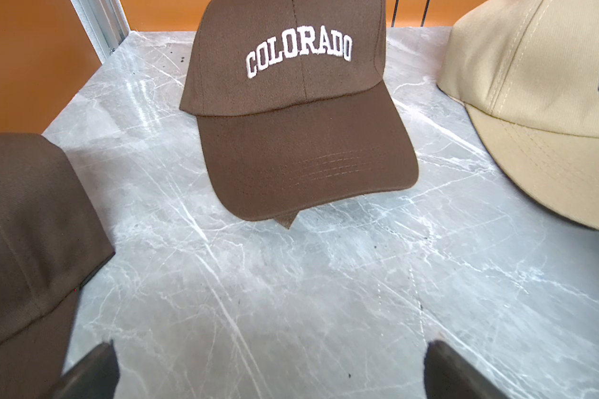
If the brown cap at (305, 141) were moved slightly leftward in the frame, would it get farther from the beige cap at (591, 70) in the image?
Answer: Yes.
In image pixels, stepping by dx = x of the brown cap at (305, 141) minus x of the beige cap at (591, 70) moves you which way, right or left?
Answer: Left.
